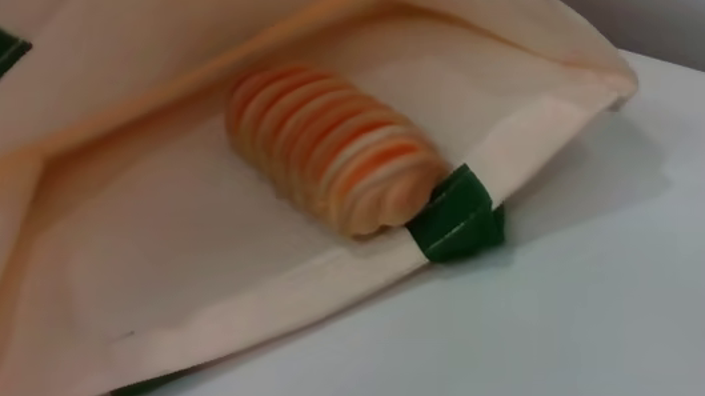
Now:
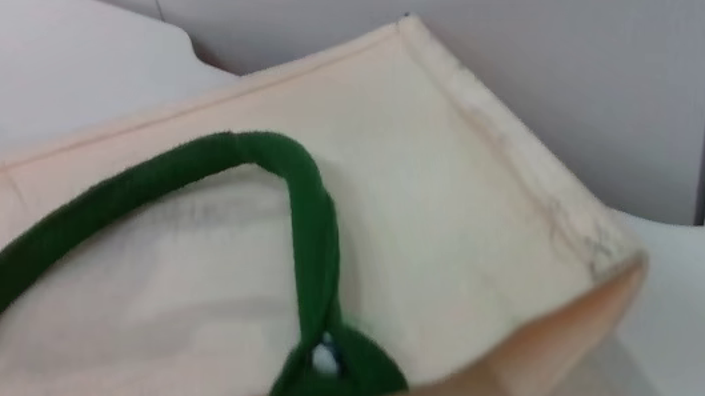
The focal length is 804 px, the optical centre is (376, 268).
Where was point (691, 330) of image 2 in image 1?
out of view
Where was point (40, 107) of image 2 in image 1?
hidden
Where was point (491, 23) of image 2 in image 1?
out of view
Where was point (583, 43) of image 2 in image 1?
out of view
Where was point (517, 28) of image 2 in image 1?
out of view
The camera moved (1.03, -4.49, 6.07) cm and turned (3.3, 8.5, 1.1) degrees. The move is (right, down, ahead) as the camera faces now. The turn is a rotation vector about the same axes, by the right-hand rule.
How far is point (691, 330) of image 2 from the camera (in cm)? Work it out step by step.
In image 1: out of view, so can't triangulate
Depth: about 29.0 cm
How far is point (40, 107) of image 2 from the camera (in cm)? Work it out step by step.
In image 1: hidden, so can't triangulate
Depth: about 53.2 cm
